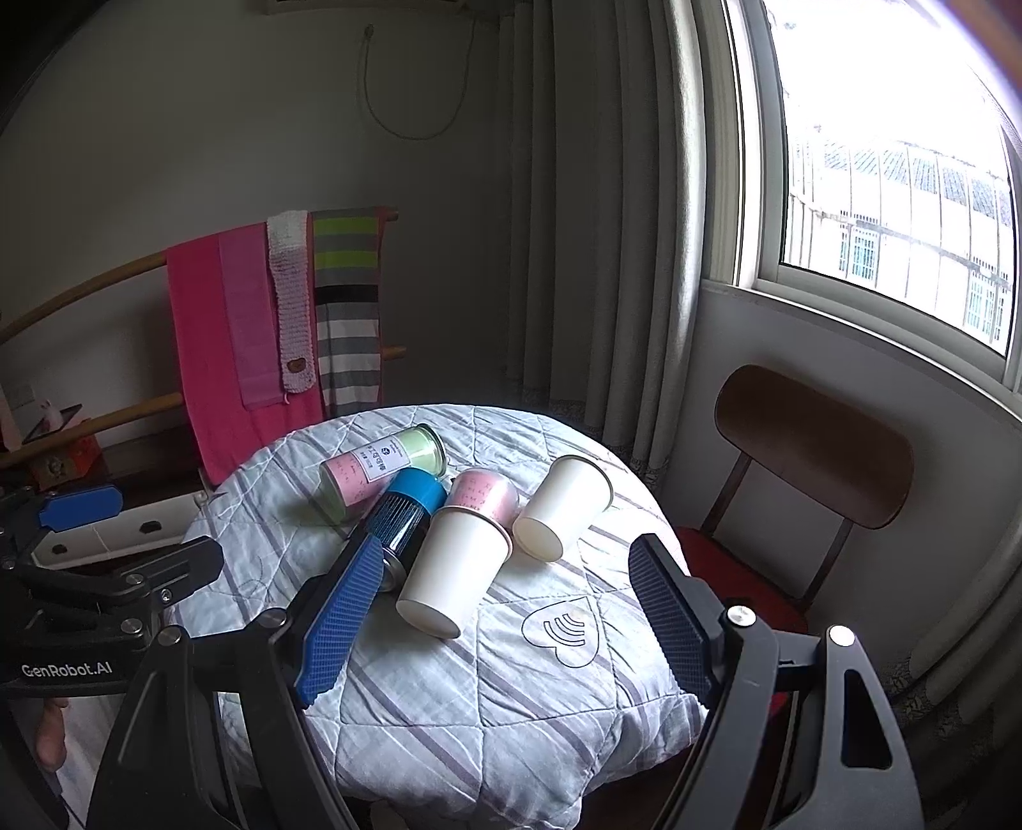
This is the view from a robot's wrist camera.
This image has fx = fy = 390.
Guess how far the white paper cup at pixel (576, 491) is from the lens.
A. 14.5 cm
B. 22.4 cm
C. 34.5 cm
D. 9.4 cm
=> C.
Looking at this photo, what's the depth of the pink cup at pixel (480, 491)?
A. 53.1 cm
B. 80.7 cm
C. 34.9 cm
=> C.
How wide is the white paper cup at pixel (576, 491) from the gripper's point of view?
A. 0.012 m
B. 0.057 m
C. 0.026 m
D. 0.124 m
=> B.
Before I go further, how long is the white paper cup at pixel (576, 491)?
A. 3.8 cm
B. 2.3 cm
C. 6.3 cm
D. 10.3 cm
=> D.
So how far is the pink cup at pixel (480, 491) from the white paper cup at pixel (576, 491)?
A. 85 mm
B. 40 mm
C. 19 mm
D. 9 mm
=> A.
